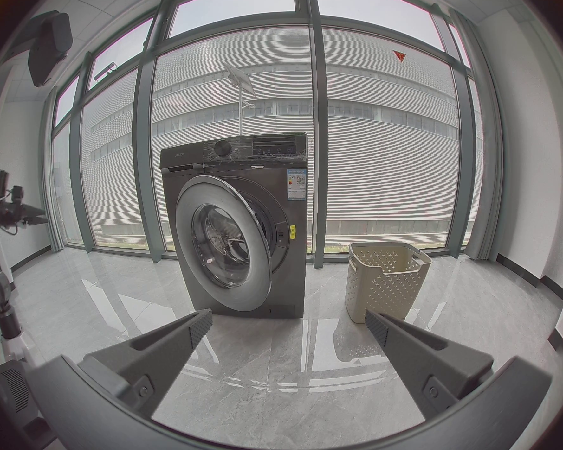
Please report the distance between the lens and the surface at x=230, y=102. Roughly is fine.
104 cm
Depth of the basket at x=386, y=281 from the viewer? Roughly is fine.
60 cm
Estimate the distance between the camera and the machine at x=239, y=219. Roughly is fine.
44 cm
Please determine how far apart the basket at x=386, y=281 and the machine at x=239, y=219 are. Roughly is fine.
63 cm
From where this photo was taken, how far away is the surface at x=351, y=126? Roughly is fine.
103 cm
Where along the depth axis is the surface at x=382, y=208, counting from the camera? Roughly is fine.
120 cm
